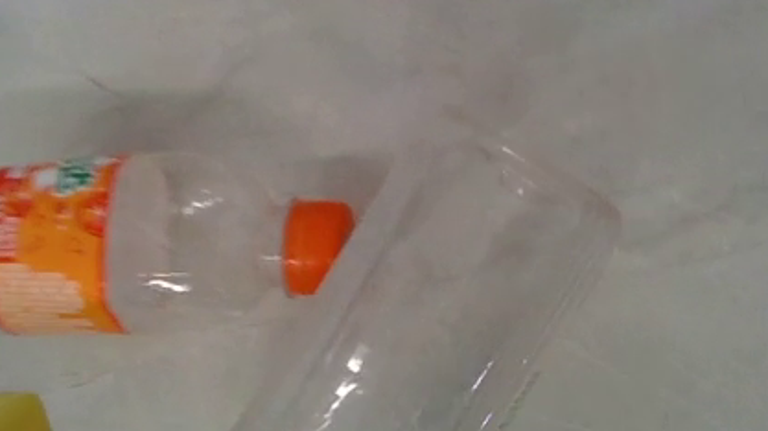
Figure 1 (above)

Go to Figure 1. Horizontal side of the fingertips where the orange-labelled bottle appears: left
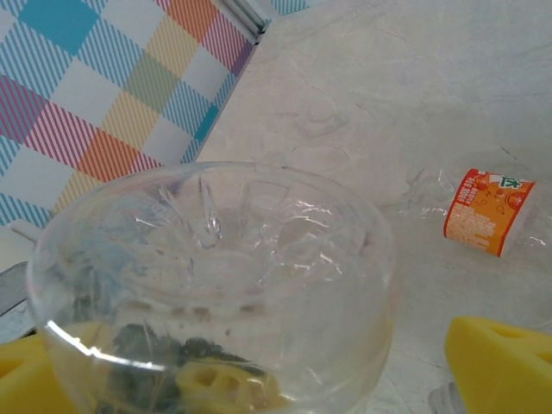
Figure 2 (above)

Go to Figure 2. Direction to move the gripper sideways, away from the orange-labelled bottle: left.
